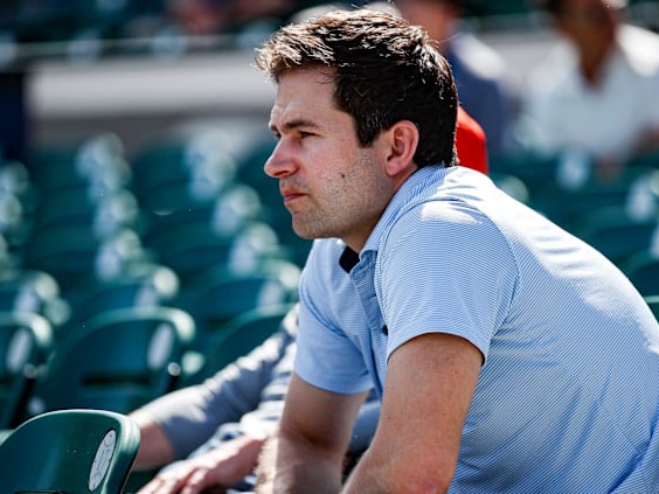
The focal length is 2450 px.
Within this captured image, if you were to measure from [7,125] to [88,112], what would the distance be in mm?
3972

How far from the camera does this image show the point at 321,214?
4.10m

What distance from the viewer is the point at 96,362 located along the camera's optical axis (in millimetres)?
7124

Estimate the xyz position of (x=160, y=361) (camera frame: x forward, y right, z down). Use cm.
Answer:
(701, -48, 33)

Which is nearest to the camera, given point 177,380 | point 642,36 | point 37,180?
point 177,380

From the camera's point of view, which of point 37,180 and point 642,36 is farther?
point 37,180

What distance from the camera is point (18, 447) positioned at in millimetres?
4513

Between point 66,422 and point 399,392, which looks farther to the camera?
point 66,422

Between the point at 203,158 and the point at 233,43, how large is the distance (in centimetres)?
164

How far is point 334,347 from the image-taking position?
462 centimetres

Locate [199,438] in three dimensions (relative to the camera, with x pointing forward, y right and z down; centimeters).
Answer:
(596, -32, 46)

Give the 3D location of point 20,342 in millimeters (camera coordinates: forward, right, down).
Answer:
(7738, -972, 301)

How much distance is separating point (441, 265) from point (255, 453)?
186 centimetres

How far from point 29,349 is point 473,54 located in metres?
5.43

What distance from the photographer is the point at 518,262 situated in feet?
12.2

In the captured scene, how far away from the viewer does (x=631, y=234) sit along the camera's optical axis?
8.90 m

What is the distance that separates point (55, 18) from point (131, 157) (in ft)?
6.52

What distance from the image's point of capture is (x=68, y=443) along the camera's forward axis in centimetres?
443

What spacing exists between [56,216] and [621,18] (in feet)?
12.1

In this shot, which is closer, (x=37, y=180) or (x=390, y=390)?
(x=390, y=390)

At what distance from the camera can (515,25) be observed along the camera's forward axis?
16952mm

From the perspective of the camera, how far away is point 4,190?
1639cm

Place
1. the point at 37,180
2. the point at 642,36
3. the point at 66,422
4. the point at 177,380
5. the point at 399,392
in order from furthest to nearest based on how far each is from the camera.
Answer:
the point at 37,180, the point at 642,36, the point at 177,380, the point at 66,422, the point at 399,392
